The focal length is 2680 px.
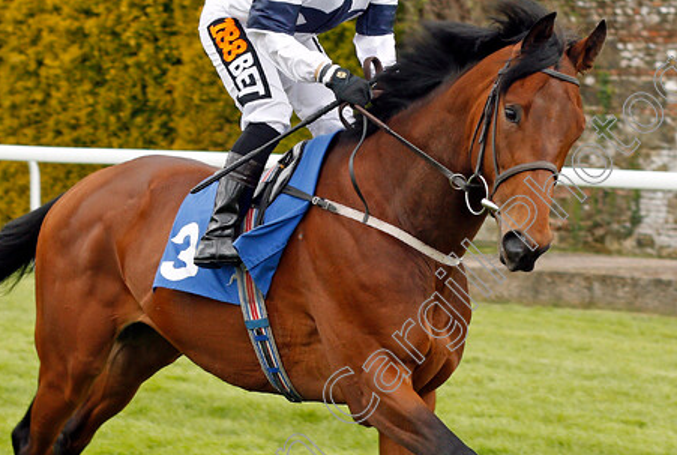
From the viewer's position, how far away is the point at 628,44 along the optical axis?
2368cm

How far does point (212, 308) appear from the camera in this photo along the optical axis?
7687 mm

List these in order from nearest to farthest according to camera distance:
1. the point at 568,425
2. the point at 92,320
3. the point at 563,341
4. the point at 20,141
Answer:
the point at 92,320, the point at 568,425, the point at 563,341, the point at 20,141

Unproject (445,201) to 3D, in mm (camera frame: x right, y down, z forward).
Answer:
(269, -64, 6773)

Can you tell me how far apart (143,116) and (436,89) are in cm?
1615

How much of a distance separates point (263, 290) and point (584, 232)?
16.7 meters

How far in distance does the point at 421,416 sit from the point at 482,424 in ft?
17.2

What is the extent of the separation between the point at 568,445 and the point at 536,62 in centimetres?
499

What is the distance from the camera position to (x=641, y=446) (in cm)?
1102

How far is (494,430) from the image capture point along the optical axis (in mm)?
11492

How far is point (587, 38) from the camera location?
6466 millimetres

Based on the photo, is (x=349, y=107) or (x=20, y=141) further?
(x=20, y=141)

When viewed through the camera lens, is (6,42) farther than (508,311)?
Yes

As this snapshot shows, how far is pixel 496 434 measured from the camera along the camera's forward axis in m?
11.4

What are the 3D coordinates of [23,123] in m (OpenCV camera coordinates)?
(-2.83, -0.93, 24.08)

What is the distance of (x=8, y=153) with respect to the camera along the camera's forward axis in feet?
64.9

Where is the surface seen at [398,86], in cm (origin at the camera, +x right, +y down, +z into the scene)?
(16, -38, 716)

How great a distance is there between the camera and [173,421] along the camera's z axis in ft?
39.2

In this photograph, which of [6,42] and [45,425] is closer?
[45,425]

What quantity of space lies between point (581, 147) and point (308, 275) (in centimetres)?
1004

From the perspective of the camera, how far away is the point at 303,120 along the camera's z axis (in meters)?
7.83

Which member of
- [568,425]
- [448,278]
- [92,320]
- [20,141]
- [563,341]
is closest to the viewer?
[448,278]

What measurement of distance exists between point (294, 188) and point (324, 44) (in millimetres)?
13921
